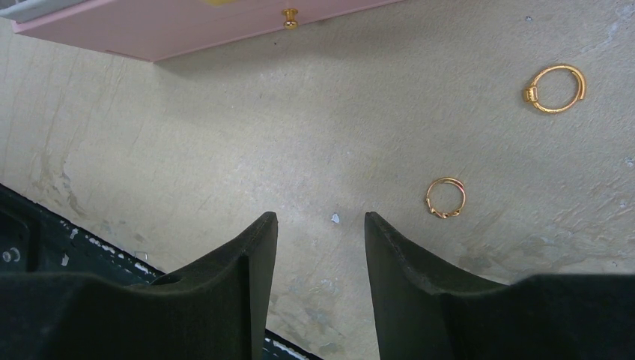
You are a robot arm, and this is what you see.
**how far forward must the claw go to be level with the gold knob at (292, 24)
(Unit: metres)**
0.082 metres

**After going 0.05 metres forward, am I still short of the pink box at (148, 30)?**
yes

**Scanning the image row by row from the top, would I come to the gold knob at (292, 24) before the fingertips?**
yes

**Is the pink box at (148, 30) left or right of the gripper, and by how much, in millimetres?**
86 millimetres left

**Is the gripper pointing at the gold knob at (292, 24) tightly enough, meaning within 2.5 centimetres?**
no

